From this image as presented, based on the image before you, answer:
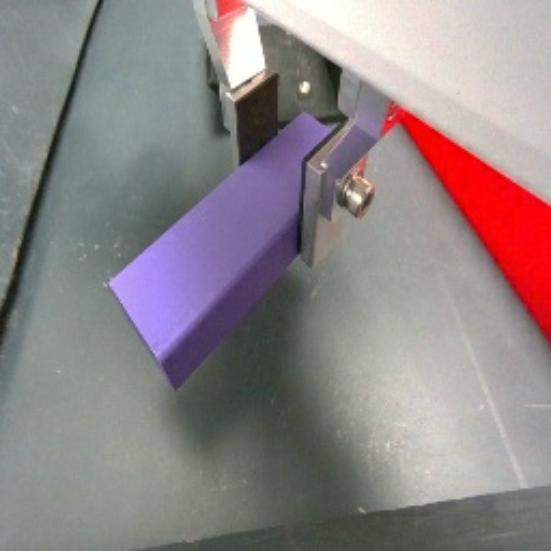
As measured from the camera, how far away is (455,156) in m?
0.216

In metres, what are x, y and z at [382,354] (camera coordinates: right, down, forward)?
(0.059, 0.031, 0.176)

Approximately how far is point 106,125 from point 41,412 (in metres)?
0.178

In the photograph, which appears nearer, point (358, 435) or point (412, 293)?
point (358, 435)

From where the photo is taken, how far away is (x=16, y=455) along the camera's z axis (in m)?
0.156

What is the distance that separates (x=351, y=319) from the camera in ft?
0.609

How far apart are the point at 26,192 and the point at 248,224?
0.590 feet

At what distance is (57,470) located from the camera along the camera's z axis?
0.499 ft

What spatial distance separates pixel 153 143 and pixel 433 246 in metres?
0.208

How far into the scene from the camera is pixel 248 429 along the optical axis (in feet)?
0.522

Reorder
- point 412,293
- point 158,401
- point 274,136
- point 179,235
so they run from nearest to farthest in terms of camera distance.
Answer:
1. point 179,235
2. point 274,136
3. point 158,401
4. point 412,293

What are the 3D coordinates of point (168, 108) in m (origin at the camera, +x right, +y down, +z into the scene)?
(-0.084, -0.105, 0.279)

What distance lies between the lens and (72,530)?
141 millimetres

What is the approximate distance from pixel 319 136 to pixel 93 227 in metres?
0.159

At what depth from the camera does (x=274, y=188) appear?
0.130m

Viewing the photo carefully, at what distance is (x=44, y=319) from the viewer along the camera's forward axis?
0.619 feet

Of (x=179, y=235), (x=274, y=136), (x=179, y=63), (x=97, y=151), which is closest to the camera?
(x=179, y=235)

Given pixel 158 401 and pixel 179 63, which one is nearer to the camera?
pixel 158 401

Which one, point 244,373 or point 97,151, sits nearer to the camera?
point 244,373

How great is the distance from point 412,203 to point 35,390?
23.6 cm

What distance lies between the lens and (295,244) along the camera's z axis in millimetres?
136

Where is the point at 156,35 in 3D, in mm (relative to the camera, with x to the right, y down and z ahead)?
(-115, -183, 338)
